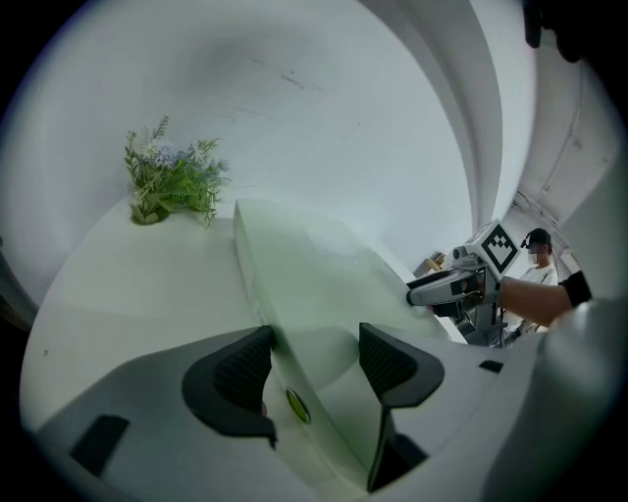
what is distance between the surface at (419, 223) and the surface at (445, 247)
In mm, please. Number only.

898

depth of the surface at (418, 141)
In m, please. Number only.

0.352

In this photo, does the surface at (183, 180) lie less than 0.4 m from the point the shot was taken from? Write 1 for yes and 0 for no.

1

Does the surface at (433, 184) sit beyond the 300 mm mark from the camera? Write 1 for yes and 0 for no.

1

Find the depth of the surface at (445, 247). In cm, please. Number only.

116.9

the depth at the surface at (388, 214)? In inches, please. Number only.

21.0

